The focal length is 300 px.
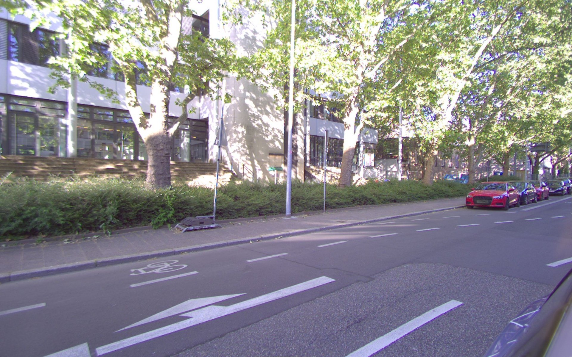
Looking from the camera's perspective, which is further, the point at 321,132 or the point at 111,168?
the point at 321,132

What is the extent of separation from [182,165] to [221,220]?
886cm

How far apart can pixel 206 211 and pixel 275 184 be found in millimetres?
4439

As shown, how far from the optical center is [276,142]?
20.6 m

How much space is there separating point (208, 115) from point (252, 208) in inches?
513

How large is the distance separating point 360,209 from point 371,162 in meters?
25.2

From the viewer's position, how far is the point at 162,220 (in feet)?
25.9

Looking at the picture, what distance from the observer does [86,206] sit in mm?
6927

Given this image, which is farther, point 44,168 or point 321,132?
point 321,132

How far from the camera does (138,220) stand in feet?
25.3

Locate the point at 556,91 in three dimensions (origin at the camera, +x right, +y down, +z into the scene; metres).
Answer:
(25.88, -7.61, 27.87)

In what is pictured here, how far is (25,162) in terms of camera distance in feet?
40.4

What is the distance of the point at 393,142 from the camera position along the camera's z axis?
43.4 meters

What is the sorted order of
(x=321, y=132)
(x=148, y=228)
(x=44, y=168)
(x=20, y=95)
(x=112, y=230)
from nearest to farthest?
1. (x=112, y=230)
2. (x=148, y=228)
3. (x=44, y=168)
4. (x=20, y=95)
5. (x=321, y=132)

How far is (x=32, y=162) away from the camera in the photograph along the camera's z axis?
40.8 feet

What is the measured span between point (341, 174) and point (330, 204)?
229cm

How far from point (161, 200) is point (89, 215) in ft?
5.39

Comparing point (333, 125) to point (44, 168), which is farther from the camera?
point (333, 125)

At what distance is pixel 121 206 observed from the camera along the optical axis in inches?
289

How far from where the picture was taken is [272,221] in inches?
375

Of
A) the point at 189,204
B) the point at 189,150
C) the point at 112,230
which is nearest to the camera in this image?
the point at 112,230

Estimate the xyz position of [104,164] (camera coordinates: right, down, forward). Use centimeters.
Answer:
(-849, -49, 1411)

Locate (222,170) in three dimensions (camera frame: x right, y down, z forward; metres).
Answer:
(-3.55, -0.27, 17.79)
